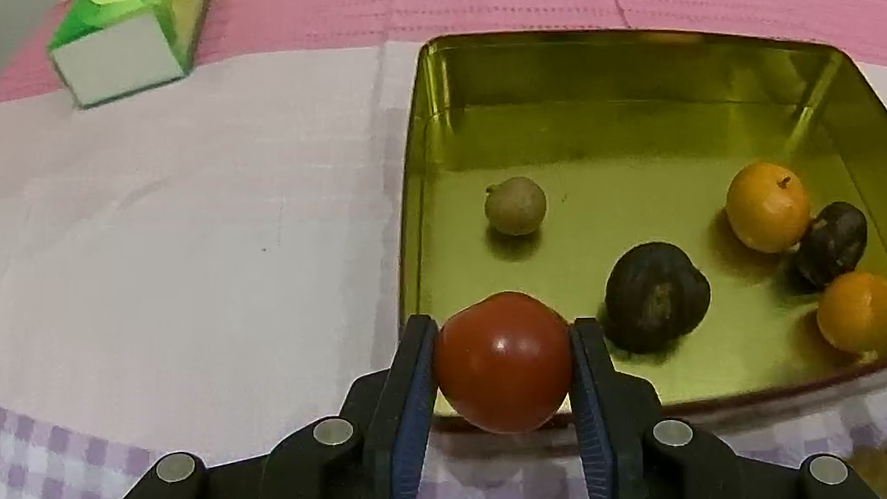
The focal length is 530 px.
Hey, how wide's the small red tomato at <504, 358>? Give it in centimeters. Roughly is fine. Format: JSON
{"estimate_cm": 3}
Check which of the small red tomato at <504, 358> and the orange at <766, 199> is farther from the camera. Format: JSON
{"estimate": "orange"}
